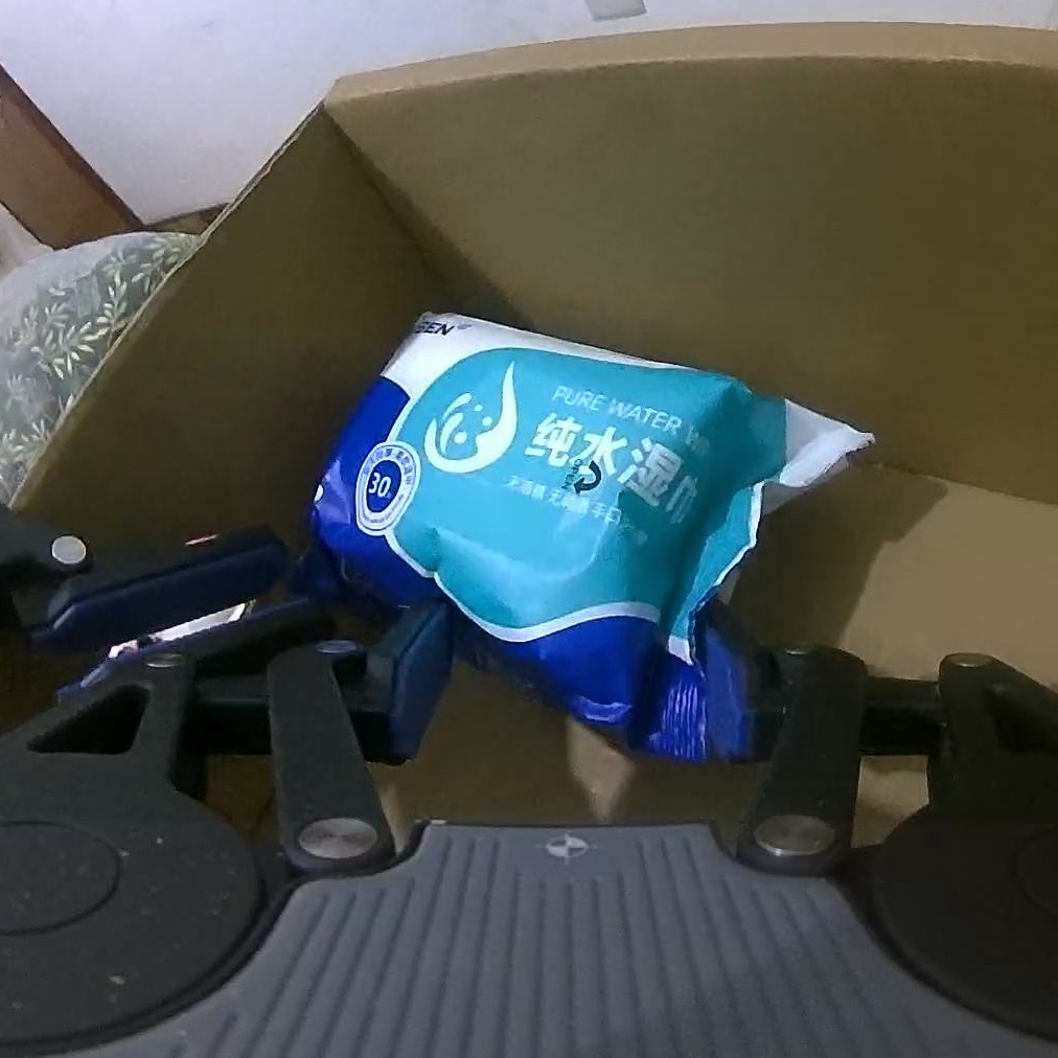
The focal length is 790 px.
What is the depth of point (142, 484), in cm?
13.7
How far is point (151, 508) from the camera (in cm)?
13.8
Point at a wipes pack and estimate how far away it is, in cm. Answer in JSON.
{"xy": [571, 491], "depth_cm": 12.0}
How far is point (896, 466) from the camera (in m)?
0.16
